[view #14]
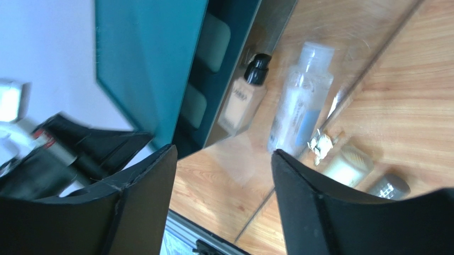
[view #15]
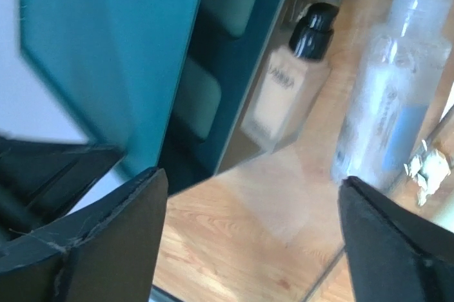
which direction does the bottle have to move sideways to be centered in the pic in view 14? Left
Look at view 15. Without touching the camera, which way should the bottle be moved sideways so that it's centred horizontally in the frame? Left
